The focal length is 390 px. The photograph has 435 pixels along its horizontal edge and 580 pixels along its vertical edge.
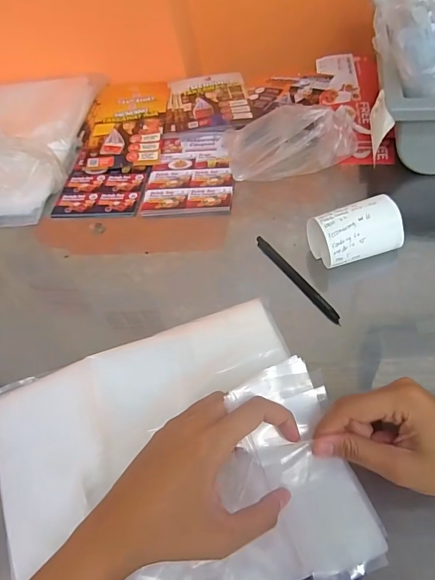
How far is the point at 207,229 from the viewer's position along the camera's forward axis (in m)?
0.464

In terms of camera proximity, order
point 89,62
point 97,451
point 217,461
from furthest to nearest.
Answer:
point 89,62 → point 97,451 → point 217,461

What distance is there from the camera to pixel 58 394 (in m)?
0.331

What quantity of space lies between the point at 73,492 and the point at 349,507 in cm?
19.8

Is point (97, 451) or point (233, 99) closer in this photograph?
point (97, 451)

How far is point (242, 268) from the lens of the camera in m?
0.416

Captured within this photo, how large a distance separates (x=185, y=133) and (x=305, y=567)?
1.781 ft

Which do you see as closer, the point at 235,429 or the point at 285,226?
the point at 235,429

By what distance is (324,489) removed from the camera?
0.247 meters

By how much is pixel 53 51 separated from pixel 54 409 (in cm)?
78.6

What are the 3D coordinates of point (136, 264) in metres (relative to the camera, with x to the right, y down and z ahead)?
(-0.087, -0.024, 0.451)

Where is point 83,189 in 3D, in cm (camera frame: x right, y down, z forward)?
(-16.9, -12.4, 55.2)

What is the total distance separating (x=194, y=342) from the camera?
0.332 meters

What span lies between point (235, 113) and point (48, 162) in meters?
0.258

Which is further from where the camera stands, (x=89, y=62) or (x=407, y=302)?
(x=89, y=62)

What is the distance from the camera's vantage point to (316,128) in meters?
0.445

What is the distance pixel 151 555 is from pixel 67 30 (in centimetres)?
93.5

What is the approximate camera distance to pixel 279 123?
1.508 feet

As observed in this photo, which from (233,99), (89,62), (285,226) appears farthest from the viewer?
(89,62)

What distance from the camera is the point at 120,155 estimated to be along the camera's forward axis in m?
0.576

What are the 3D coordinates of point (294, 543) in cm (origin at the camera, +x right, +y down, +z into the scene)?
(5.2, 17.1, 23.3)

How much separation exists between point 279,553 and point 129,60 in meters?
0.944

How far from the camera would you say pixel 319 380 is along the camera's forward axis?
1.060ft
